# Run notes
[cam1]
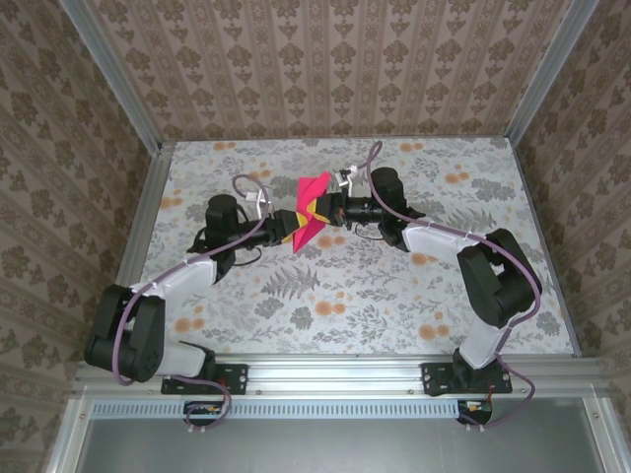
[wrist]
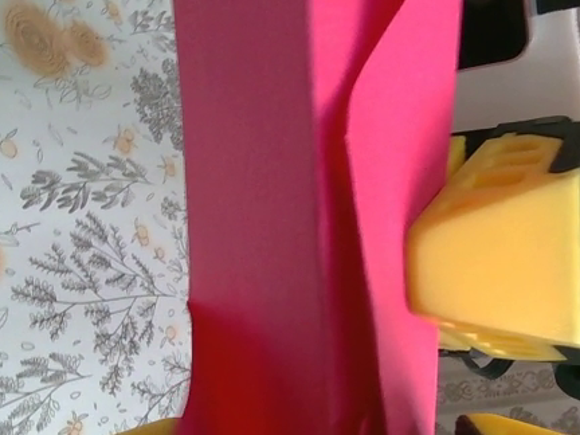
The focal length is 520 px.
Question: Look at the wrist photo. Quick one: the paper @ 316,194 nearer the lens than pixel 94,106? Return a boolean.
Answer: True

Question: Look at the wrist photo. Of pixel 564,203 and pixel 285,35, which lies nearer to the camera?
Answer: Pixel 285,35

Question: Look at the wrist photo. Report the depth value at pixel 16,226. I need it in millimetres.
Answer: About 270 millimetres

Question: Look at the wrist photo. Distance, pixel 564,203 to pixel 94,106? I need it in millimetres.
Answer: About 316 millimetres

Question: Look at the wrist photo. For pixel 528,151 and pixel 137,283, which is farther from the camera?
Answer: Pixel 137,283

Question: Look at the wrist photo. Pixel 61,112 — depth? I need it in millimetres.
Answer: About 319 millimetres

